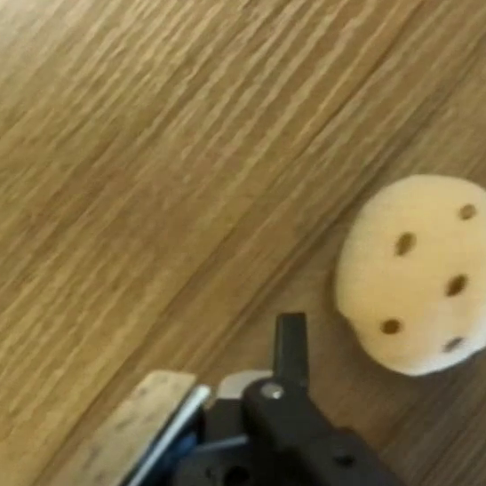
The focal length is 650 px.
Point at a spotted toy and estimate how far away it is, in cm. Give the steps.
Pixel: (431, 271)
Edge pixels: (375, 361), (480, 186)
Size in the image = √((480 − 375)² + (361 − 186)²) = 204 px
Actual size ≈ 5.5 cm
Depth = focal length × actual size / size in the image = 650 × 5.5 / 204 = 17.5 cm
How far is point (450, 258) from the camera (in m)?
0.167
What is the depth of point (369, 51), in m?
0.179
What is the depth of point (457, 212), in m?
0.169
